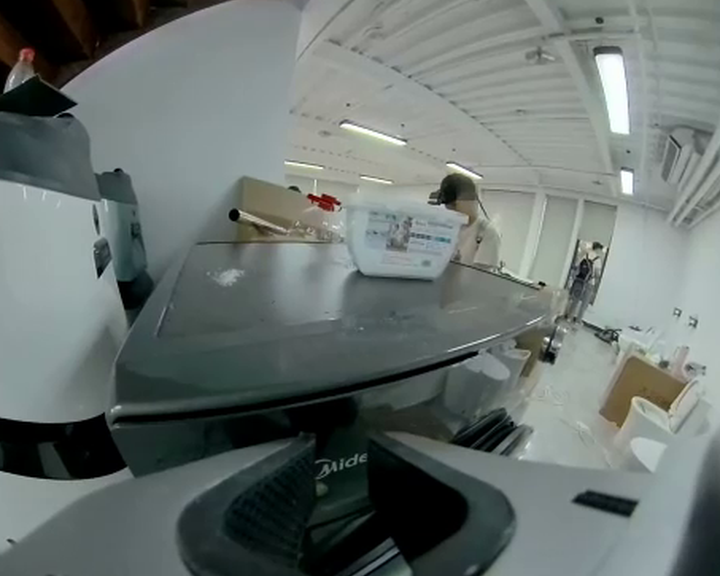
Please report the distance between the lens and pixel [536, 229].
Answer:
450.3 cm
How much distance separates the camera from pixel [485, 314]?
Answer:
19.6 cm
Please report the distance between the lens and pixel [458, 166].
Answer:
453.3 cm
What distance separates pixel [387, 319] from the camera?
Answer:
16.0 cm
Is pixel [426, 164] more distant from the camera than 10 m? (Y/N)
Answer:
N
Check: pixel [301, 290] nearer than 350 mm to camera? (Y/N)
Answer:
Y
